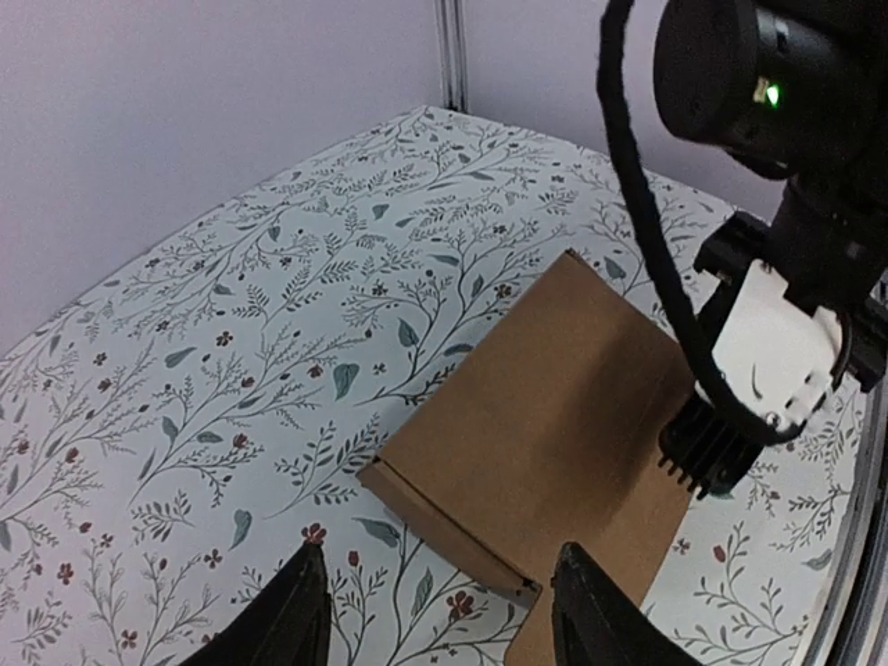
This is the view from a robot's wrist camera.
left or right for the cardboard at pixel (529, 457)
Going by the photo, right.

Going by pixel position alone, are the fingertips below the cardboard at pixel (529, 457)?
Yes.

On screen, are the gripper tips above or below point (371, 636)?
The gripper tips appear above point (371, 636) in the photo.

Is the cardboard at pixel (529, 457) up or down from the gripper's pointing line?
Go down.

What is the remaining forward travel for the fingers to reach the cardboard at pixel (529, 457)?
The cardboard at pixel (529, 457): 4.2 inches.

